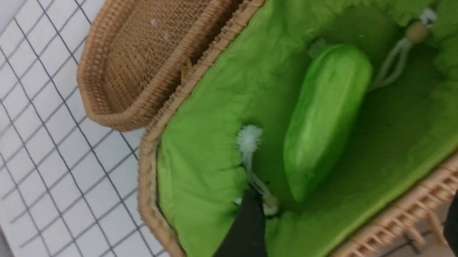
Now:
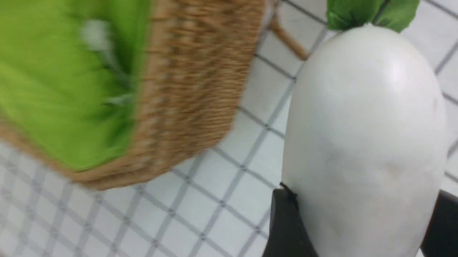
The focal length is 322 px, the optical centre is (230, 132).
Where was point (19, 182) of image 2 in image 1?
[115, 225]
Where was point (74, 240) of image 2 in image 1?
out of view
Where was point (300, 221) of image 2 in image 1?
on the gripper
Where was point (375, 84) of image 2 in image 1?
out of view
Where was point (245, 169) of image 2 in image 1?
out of view
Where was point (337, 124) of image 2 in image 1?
out of view
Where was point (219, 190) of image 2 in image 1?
out of view
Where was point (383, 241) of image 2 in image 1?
out of view
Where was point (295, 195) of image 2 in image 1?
on the gripper
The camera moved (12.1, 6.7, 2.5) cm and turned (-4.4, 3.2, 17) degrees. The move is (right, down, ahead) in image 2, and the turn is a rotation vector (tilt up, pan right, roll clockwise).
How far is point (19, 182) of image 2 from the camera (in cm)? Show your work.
In image 1: (115, 225)
Lens distortion: small
With the camera's turn undone = (115, 225) rotated by (4.4, -3.2, -17) degrees = (126, 232)
Parallax in x = 126 − 19 = 107 px
Pixels from centre = 126 − 230 = -104 px
Depth = (focal length × move right − pixels from centre × move ahead) / parallax = (322 × 12.1 − (-104) × 2.5) / 107 = (3896.2 − (-260)) / 107 = 4156.2 / 107 = 38.8 cm
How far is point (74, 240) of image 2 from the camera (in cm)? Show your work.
In image 1: out of view, so can't triangulate
Depth by eye ≈ 38.3 cm
